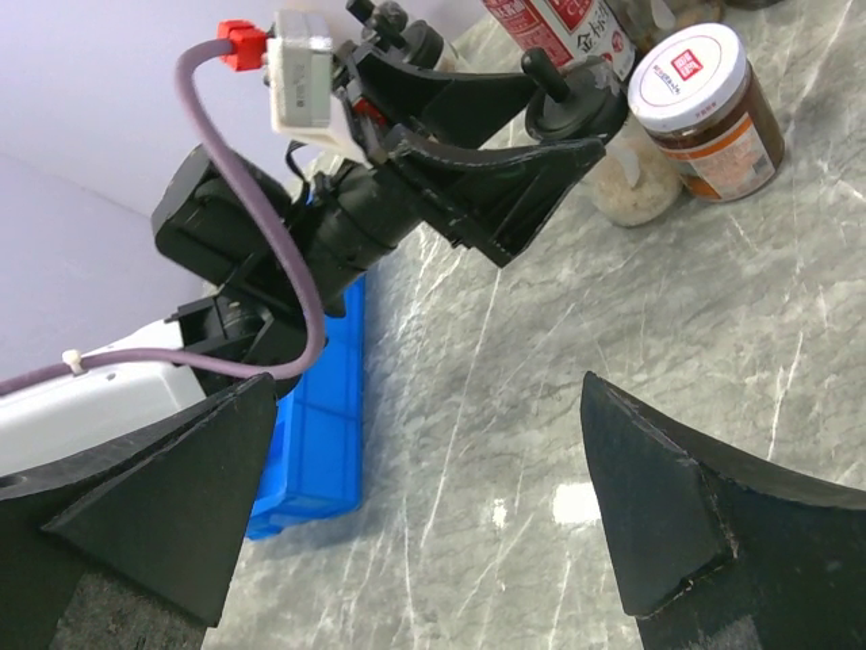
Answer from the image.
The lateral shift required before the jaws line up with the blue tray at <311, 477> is 0.108 m to the left.
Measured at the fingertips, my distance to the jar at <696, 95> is 0.235 m.
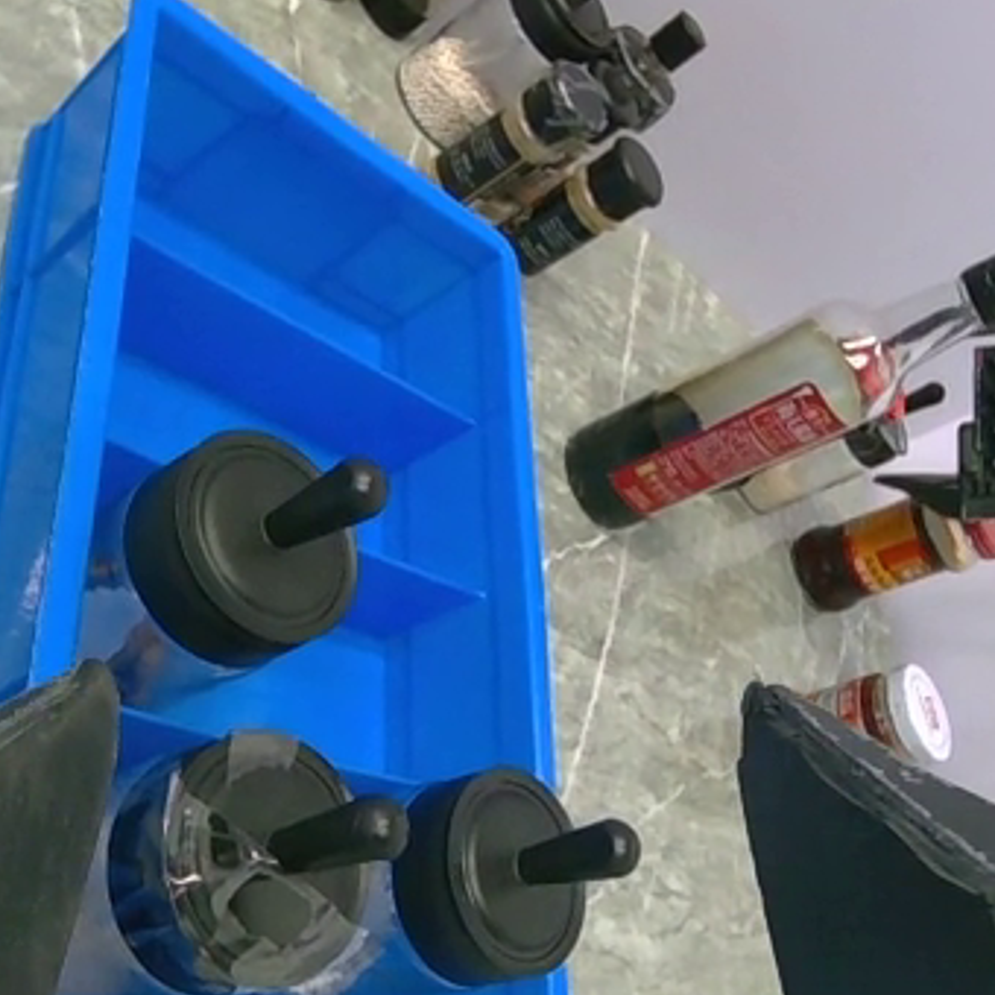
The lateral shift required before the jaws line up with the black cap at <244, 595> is 0.054 m to the left.
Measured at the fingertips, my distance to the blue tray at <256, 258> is 0.405 m.
